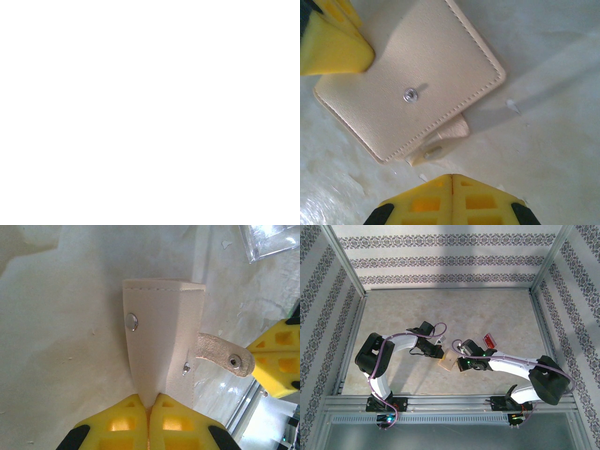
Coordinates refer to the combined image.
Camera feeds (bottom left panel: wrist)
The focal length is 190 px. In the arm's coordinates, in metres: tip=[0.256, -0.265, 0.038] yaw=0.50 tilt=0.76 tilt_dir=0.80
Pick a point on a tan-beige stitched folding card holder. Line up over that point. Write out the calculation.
Tan-beige stitched folding card holder: pixel (164, 333)
Where the gripper would land: (120, 388)
Offset right in the image ≈ 0.008 m
Offset up in the image ≈ 0.038 m
Image right, in the arm's axes = (cos(yaw), sin(yaw)) = (cos(0.50), sin(0.50)) = (0.878, 0.479)
Image up, in the arm's axes = (-sin(yaw), cos(yaw)) = (-0.479, 0.878)
Move = offset right * image right + offset up * image up = 0.008 * (0.878, 0.479) + 0.038 * (-0.479, 0.878) = (-0.011, 0.037) m
New position = tip + move = (0.256, -0.265) + (-0.011, 0.037) = (0.245, -0.228) m
Distance to move = sqrt((-0.011)^2 + 0.037^2) = 0.039 m
Lined up to begin with (within 0.02 m)? 0.039 >= 0.02, so no
